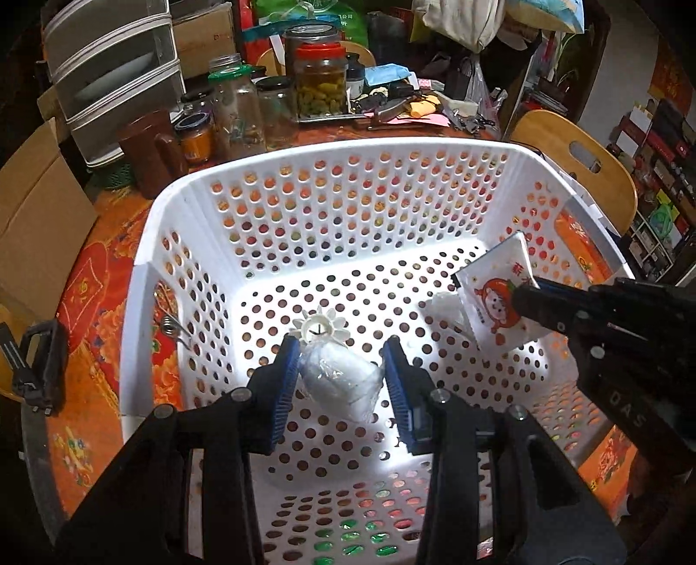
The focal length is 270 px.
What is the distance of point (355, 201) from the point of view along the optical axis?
0.653ft

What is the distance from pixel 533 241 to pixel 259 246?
0.810 ft

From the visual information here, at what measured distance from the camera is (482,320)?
6.23 inches

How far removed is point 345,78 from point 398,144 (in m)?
0.34

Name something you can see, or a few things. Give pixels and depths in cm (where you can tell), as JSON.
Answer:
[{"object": "metal clip", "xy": [170, 324], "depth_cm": 11.6}, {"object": "cardboard box", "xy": [35, 226]}, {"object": "brown mug", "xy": [150, 152], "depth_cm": 26.1}, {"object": "basket stand glass jars", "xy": [320, 83]}, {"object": "white perforated basket", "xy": [144, 261], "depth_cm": 10.4}]

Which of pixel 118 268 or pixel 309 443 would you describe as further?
pixel 118 268

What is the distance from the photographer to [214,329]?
17.5 cm

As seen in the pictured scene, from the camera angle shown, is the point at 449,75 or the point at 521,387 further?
the point at 449,75

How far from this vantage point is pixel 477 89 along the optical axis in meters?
0.57

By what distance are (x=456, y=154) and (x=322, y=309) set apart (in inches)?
6.55

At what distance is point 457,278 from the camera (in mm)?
170

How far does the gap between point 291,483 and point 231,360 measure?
104 mm

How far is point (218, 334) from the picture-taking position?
0.597ft

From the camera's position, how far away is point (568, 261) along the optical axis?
168 millimetres

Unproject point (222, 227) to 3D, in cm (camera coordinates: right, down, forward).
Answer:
(-8.4, -3.4, 17.6)

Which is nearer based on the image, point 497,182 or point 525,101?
point 497,182

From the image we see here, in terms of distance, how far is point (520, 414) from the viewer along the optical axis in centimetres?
6.1

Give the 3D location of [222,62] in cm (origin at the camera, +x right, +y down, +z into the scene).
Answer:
(-19.4, -34.9, 30.2)
